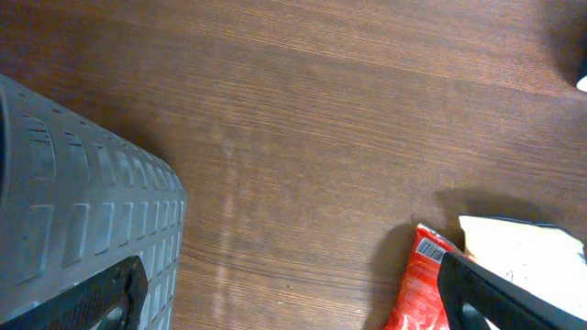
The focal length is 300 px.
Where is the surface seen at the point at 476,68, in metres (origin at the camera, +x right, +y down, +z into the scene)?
(0.221, -0.119, 0.360)

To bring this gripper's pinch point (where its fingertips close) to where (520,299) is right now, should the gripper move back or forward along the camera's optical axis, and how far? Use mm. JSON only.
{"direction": "back", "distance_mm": 28}

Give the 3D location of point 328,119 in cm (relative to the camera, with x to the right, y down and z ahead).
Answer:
(4.0, -5.5, 35.7)

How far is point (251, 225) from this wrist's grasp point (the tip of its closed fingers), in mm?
259

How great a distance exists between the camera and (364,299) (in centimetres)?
33.6

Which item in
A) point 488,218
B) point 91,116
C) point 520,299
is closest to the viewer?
point 520,299

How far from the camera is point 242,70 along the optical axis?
0.36 m

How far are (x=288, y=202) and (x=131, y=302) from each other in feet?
0.87

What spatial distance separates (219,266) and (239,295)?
1.59 inches

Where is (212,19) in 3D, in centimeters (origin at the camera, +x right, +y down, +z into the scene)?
(-10.4, -18.4, 37.2)

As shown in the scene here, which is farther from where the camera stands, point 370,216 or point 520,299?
point 370,216

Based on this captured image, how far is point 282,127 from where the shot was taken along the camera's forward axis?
0.36m

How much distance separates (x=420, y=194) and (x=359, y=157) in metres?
0.08

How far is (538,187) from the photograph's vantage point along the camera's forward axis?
0.34m

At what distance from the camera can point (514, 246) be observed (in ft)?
1.01

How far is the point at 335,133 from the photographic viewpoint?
0.35 metres

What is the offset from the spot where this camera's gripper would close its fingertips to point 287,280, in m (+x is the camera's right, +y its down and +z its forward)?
(-0.008, 0.098, 0.245)

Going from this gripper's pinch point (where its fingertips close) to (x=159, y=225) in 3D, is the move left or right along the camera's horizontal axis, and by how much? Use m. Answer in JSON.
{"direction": "left", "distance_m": 0.115}

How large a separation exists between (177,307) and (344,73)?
33.8 centimetres

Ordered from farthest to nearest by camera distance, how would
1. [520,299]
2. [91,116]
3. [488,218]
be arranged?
[91,116] → [488,218] → [520,299]

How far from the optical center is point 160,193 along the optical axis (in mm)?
249

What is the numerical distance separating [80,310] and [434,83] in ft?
1.27

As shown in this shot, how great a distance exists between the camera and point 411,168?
1.147ft

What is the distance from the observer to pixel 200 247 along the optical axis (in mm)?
345

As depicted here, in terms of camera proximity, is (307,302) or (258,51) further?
(258,51)

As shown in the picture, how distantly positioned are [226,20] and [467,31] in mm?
300

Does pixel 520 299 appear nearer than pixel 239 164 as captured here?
Yes
